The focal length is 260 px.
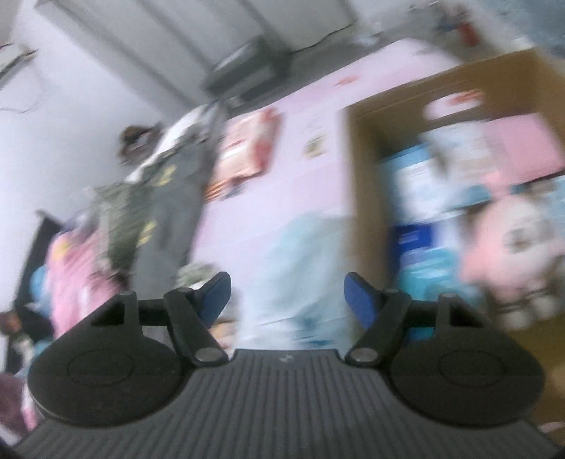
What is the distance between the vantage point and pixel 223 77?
67.42 inches

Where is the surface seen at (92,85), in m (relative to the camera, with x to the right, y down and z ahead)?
(-2.099, -1.406, 1.993)

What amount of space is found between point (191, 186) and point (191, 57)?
2.273m

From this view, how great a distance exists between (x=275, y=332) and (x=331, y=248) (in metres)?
0.099

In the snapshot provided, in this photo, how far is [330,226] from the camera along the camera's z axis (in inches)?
10.79

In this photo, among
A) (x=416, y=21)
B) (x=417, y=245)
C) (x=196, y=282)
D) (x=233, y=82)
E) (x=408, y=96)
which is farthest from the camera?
(x=233, y=82)

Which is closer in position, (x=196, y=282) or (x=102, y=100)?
(x=196, y=282)

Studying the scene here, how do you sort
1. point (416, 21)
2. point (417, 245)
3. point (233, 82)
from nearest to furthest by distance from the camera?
point (417, 245) → point (416, 21) → point (233, 82)

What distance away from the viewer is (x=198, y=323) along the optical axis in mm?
70

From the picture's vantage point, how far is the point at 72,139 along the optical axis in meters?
2.027

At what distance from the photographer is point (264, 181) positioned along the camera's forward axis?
537 mm

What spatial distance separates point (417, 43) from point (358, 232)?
1.898ft

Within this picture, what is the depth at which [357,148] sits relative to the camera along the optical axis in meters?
0.284

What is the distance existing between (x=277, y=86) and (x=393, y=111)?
5.625 ft

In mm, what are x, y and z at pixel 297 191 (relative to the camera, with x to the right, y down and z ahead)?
(19, -43, 465)

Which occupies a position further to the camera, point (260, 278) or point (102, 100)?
point (102, 100)

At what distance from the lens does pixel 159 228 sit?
56.1 cm

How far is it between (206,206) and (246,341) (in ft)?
1.344

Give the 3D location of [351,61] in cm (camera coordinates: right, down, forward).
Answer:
(43.4, -103.4, 149.8)

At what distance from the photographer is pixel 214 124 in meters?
0.743

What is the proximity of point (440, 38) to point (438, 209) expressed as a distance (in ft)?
5.002

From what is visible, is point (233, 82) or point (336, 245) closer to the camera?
point (336, 245)

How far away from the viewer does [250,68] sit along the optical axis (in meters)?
1.647
